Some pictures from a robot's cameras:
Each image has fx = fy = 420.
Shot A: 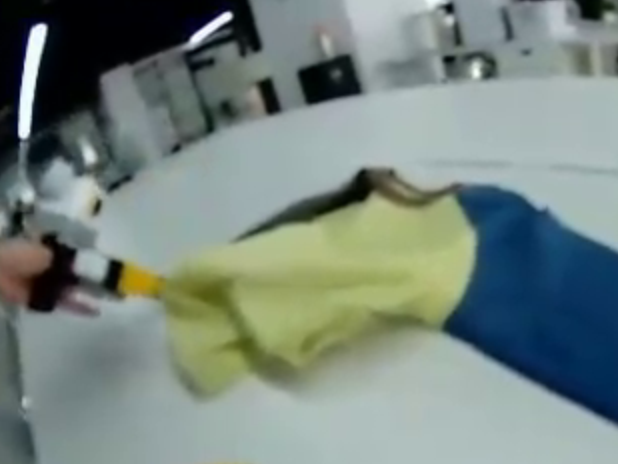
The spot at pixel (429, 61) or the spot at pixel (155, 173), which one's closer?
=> The spot at pixel (155, 173)
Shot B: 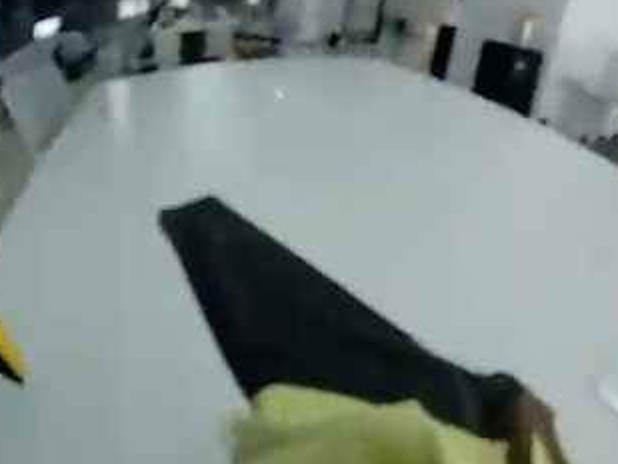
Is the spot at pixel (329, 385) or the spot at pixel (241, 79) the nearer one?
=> The spot at pixel (329, 385)
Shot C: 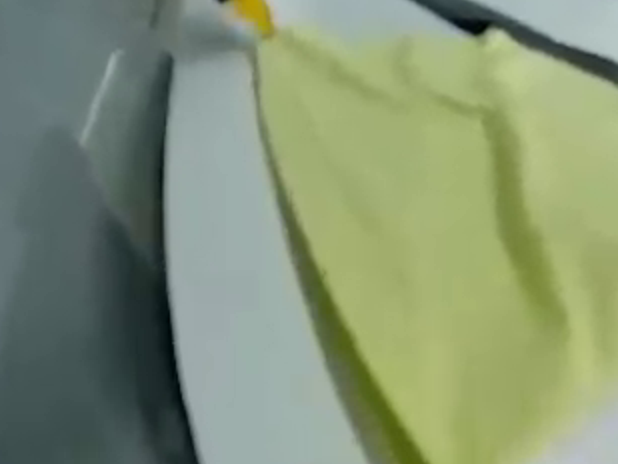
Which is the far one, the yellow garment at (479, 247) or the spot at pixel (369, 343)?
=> The yellow garment at (479, 247)
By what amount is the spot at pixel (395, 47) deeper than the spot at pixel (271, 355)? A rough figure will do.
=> 20 cm
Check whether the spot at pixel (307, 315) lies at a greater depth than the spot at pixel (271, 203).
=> No
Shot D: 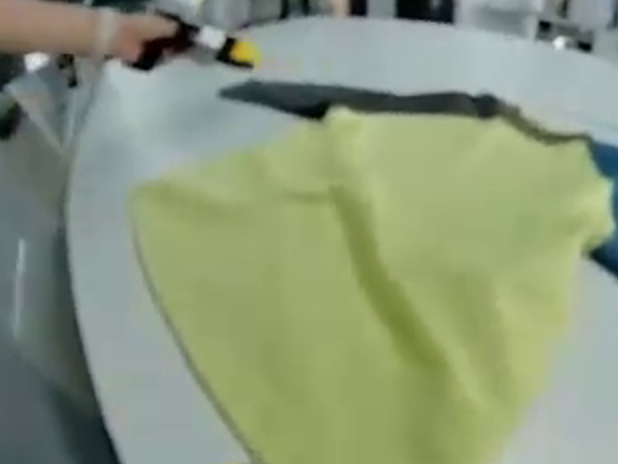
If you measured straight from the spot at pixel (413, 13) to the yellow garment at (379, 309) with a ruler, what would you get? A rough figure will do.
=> 282 cm
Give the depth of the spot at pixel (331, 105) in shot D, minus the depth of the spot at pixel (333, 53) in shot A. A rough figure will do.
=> -229 cm
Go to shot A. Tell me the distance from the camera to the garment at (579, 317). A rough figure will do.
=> 21 cm
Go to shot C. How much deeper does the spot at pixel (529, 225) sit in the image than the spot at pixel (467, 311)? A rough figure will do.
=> 3 cm
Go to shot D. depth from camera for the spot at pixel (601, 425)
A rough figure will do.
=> 13 cm
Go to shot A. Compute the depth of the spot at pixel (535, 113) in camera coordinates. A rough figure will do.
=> 63 cm
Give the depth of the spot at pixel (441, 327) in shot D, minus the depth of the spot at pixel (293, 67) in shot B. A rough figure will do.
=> -123 cm
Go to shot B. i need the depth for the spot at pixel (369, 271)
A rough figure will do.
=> 42 cm
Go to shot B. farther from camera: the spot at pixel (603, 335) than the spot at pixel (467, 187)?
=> No
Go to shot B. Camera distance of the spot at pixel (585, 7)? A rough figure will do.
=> 190 cm
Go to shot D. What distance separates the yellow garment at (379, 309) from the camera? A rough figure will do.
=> 22 cm
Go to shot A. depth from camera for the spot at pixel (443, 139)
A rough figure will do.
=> 63 cm
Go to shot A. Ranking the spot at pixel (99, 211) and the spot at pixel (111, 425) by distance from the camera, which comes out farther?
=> The spot at pixel (99, 211)
